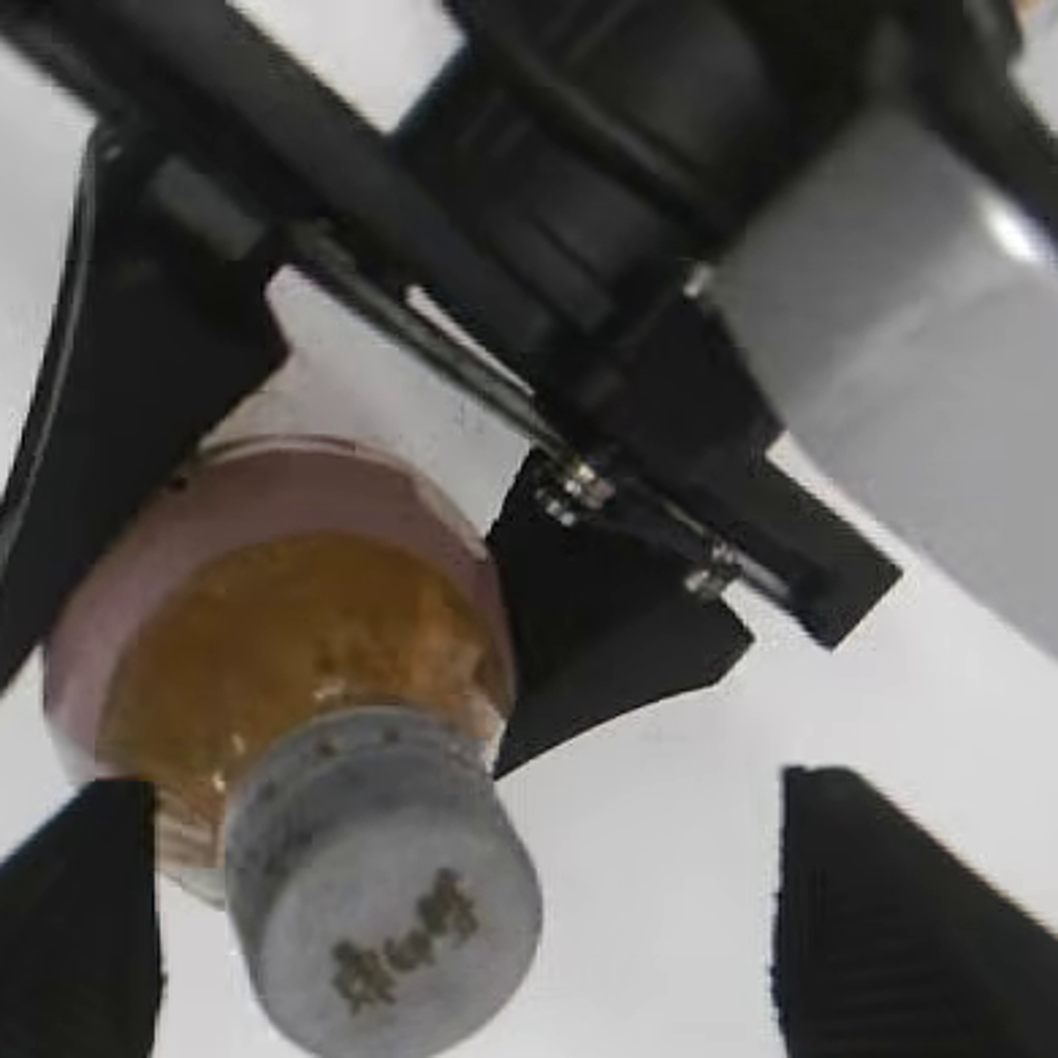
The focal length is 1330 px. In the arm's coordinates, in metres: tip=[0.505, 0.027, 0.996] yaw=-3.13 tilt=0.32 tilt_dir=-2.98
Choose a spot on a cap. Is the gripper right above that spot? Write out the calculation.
Cap: pixel (383, 883)
Where the gripper would land: (437, 810)
Offset right in the image ~ -0.006 m
Offset up in the image ~ -0.005 m
Image right, in the arm's axes = (cos(yaw), sin(yaw)) = (cos(-3.13), sin(-3.13)) = (-1.000, -0.012)
Image up, in the arm's axes = (-sin(yaw), cos(yaw)) = (0.012, -1.000)
Move = offset right * image right + offset up * image up = -0.006 * (-1.000, -0.012) + (-0.005) * (0.012, -1.000) = (0.006, 0.005) m
Target = tip + move = (0.505, 0.027) + (0.006, 0.005) = (0.511, 0.032) m
Length of the move = sqrt(0.006**2 + 0.005**2) = 0.008 m
Lined up (within 0.02 m)? 0.008 < 0.02, so yes
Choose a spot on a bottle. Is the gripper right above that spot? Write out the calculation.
Bottle: pixel (297, 638)
Where the gripper would land: (437, 810)
Offset right in the image ~ -0.006 m
Offset up in the image ~ 0.005 m
Image right, in the arm's axes = (cos(yaw), sin(yaw)) = (cos(-3.13), sin(-3.13)) = (-1.000, -0.012)
Image up, in the arm's axes = (-sin(yaw), cos(yaw)) = (0.012, -1.000)
Move = offset right * image right + offset up * image up = -0.006 * (-1.000, -0.012) + 0.005 * (0.012, -1.000) = (0.006, -0.005) m
Target = tip + move = (0.505, 0.027) + (0.006, -0.005) = (0.511, 0.022) m
Length of the move = sqrt(0.006**2 + (-0.005)**2) = 0.008 m
Lined up (within 0.02 m)? 0.008 < 0.02, so yes
